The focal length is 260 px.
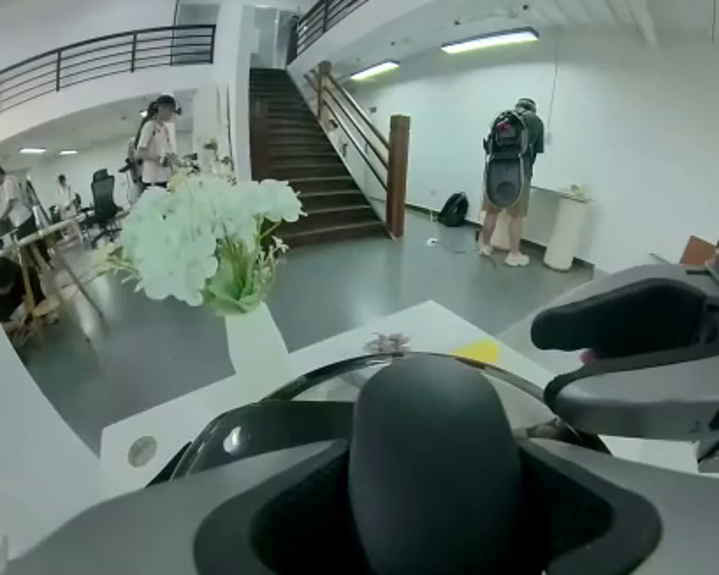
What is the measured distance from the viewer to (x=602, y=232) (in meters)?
1.94

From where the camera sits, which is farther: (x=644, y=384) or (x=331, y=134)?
(x=331, y=134)

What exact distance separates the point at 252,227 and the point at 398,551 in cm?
24.6

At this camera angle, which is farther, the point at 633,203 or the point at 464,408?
the point at 633,203

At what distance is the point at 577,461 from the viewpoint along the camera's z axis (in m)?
0.06

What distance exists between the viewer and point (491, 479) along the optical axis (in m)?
0.07

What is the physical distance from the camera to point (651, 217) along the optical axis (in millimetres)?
1483

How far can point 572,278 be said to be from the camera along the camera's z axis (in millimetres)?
1948

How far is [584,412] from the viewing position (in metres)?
0.07

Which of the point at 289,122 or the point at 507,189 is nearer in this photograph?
the point at 507,189

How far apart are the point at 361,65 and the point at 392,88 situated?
663mm

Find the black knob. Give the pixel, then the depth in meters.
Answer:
(438, 479), 0.073 meters

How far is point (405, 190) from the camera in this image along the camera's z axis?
2824 mm

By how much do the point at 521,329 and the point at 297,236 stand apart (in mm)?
2129

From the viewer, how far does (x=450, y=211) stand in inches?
135.96

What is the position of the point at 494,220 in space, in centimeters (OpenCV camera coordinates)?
(127.9, -67.9, 231.9)

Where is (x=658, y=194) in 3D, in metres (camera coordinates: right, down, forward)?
(2.586, -0.953, 1.386)

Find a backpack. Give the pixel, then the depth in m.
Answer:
(510,181), 1.974 m

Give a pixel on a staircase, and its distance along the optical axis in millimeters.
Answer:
(306, 173), 3198 millimeters

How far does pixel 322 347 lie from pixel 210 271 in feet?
1.35
